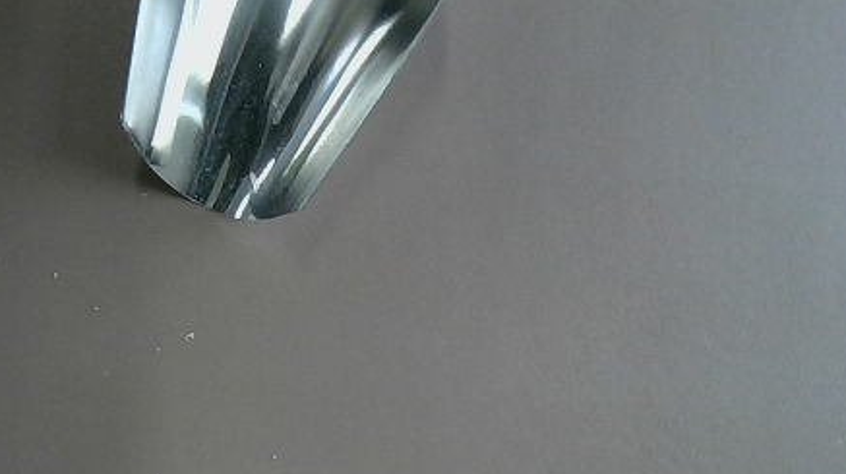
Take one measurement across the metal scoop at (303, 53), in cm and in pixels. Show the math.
Real span ≈ 9.2 cm
Endpoints: (134, 28), (400, 68)
Span in the image = sqrt((400 - 134)^2 + (68 - 28)^2) = 269 px
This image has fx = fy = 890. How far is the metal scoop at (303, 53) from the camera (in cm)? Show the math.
Depth = focal length * real span / span in the image = 890 * 9.2 / 269 = 30.4 cm
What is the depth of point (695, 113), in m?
0.336
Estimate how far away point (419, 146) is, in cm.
33.0
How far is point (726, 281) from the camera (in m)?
0.340
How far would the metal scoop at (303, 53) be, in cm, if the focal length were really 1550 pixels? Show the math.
Depth = focal length * real span / span in the image = 1550 * 9.2 / 269 = 53.0 cm
